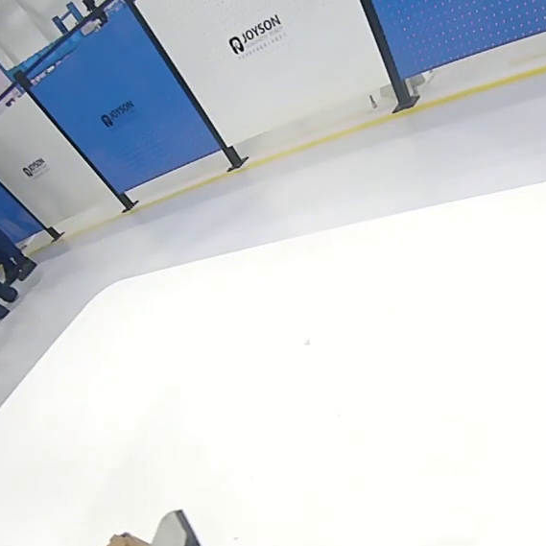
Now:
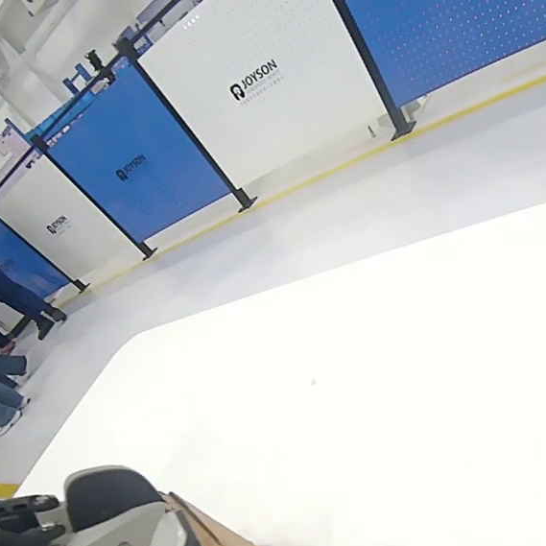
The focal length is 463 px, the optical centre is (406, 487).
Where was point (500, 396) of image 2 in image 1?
[504, 378]
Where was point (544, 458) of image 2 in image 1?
out of view
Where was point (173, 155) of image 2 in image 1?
[163, 105]
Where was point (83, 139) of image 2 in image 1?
[69, 80]
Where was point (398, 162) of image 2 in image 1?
[399, 135]
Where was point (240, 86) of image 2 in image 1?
[239, 40]
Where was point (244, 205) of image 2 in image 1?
[233, 165]
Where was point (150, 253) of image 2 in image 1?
[130, 206]
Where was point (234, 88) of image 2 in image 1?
[233, 41]
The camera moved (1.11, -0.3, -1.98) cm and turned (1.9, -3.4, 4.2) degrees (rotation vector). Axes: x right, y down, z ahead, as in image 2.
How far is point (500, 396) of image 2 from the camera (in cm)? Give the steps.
In image 1: (504, 378)
Lens distortion: small
With the camera's turn undone = (504, 378) rotated by (-1.9, 3.4, -4.2) degrees = (524, 385)
Shift in x = 524 - 500 = 24 px
Pixels from centre = 524 - 406 = 118 px
Depth = (focal length * move right - pixels from centre * move ahead) / shift = (463 * 1.11 - 118 * (-1.98)) / 24 = (513.93 - (-233.64)) / 24 = 747.57 / 24 = 31.1 cm
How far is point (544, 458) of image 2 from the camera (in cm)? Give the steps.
In image 1: out of view, so can't triangulate
Depth by eye ~ 26.6 cm
